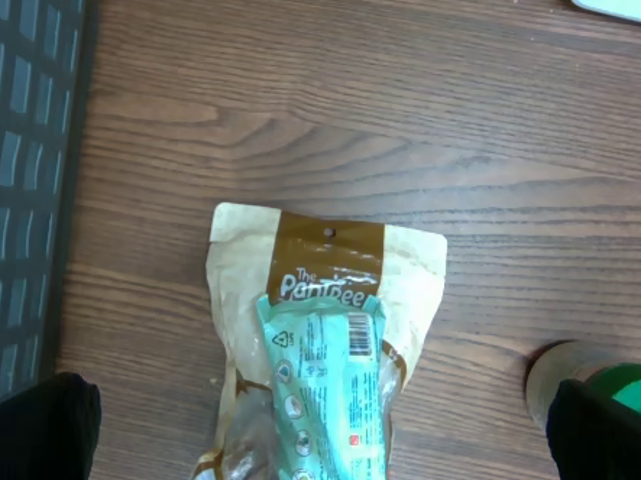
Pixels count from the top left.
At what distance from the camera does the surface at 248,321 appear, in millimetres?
282
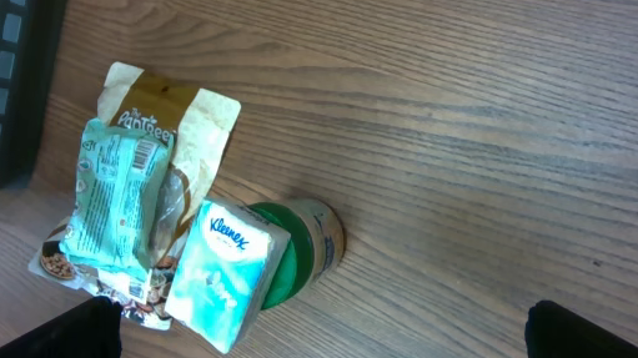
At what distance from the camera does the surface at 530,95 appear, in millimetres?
262
